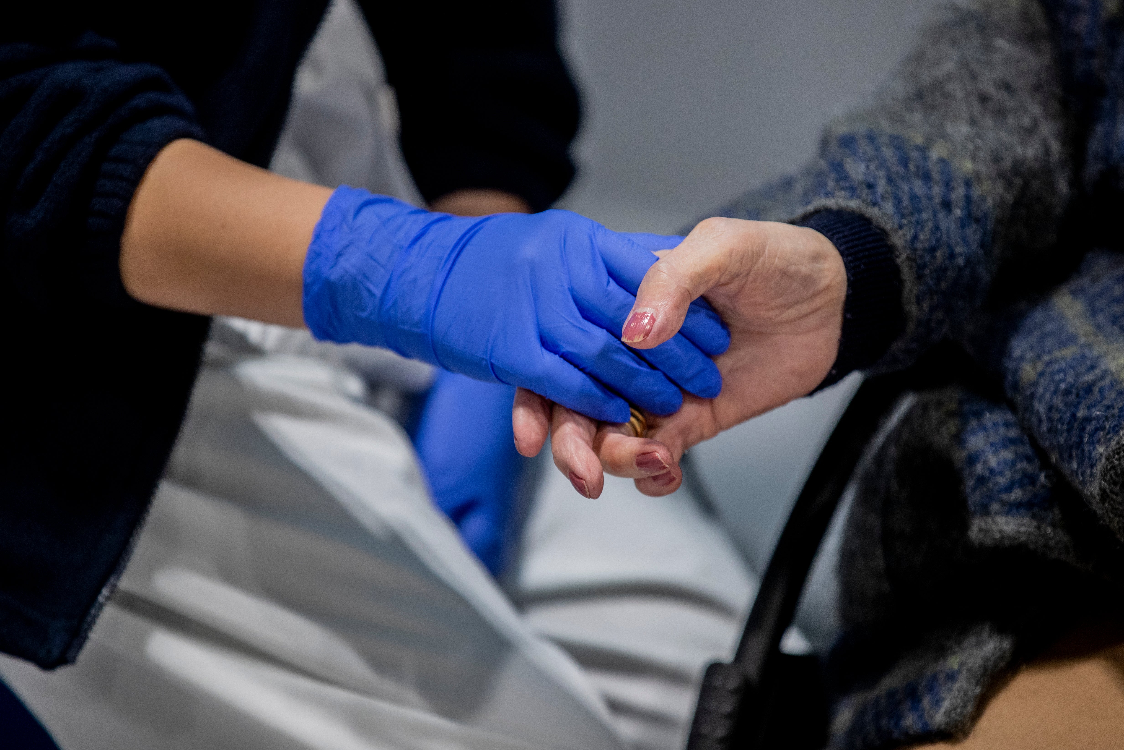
(1) Need the blue nitrile glove seen at (503, 301)'s length. (Unit: centimetres)
Solution: 21.6
(2) Judging by the image, how wide do you think the blue nitrile glove seen at (503, 301) is? (Unit: centimetres)
Solution: 8.7
(3) What size is the ribbed sweater cuff seen at (119, 200) along its longest edge? (Unit: centimetres)
Solution: 9.7
(4) Depth estimate for the blue nitrile glove seen at (503, 301), please. (Unit: centimetres)
Solution: 52.0
